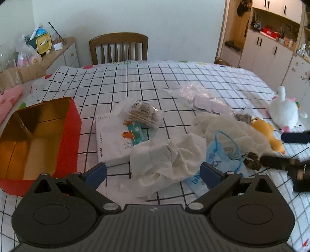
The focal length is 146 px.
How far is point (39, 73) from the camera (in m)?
0.468
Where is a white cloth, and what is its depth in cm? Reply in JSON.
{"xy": [171, 161], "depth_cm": 20.8}
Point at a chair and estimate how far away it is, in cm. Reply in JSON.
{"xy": [118, 38], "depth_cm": 88.6}
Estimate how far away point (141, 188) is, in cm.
19.4
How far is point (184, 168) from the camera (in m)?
0.210
